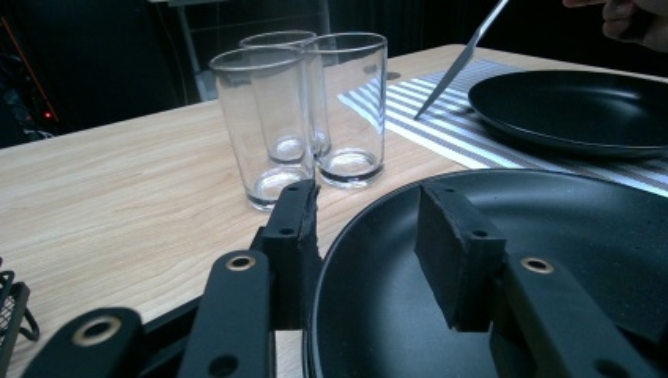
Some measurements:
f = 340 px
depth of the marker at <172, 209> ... not in view
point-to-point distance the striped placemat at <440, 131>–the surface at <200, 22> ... 1.754 metres
